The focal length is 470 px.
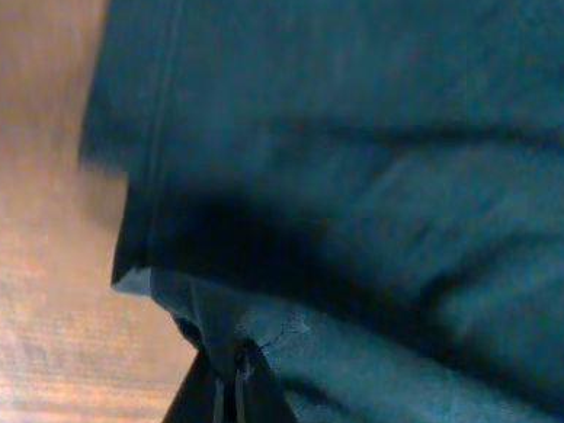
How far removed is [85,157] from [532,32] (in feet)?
0.53

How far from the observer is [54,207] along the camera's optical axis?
144 mm

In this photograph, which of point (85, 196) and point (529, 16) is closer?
point (85, 196)

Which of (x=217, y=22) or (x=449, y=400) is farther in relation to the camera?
(x=449, y=400)

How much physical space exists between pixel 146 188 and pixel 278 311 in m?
0.06

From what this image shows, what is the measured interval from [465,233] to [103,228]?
126mm

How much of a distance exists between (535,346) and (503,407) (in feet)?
0.08

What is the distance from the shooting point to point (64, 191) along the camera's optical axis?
0.474 feet

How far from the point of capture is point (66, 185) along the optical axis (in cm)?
14.5

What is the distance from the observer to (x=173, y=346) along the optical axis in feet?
0.51

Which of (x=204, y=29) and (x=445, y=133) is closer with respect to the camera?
(x=204, y=29)

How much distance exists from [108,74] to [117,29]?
0.048 ft

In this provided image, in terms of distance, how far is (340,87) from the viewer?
0.537ft

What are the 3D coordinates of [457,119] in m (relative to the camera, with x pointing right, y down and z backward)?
(0.062, -0.033, -0.173)

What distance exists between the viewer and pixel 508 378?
183mm

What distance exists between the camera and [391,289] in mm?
173

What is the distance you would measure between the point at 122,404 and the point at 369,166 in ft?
0.38

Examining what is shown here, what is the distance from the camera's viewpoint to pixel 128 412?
0.15 m

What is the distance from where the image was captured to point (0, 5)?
0.450ft

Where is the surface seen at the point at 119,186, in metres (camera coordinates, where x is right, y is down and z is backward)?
(-0.052, -0.008, -0.148)

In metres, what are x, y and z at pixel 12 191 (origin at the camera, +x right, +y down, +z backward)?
(-0.085, -0.006, -0.141)
